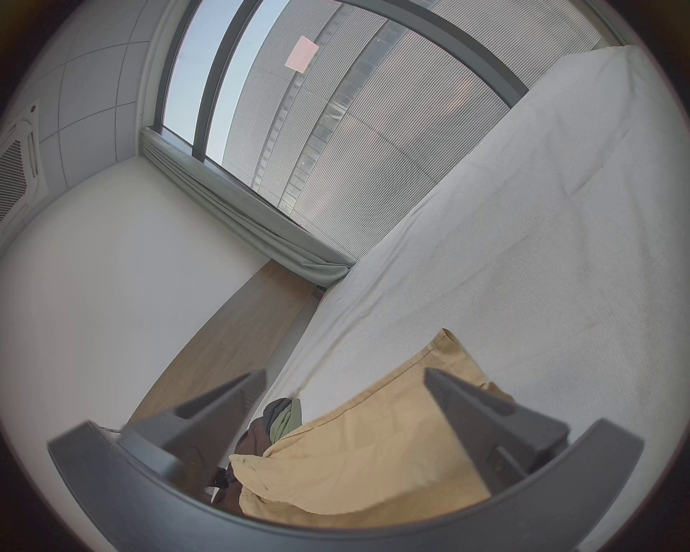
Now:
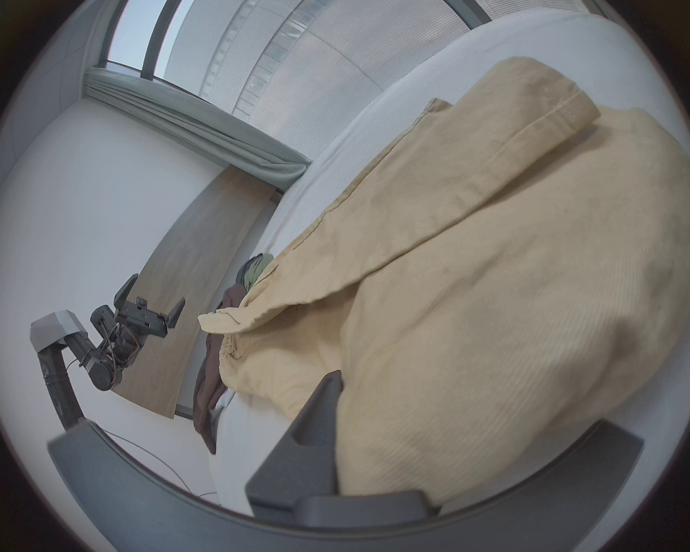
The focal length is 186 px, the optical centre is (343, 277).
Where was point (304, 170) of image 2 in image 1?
[346, 273]
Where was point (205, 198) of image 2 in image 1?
[246, 293]
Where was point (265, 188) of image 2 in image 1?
[306, 285]
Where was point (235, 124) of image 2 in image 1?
[279, 222]
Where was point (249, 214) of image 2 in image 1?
[288, 313]
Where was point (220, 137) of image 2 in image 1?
[265, 232]
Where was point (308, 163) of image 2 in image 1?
[350, 265]
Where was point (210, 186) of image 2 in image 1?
[251, 280]
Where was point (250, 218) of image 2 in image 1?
[288, 318]
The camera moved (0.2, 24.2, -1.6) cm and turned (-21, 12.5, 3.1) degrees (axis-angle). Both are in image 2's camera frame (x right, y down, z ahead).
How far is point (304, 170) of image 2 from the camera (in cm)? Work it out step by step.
Match in image 1: (346, 273)
Lens distortion: too large to triangulate
Depth ≈ 107.2 cm
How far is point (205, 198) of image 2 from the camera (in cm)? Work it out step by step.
Match in image 1: (246, 293)
Lens distortion: too large to triangulate
Depth ≈ 91.0 cm
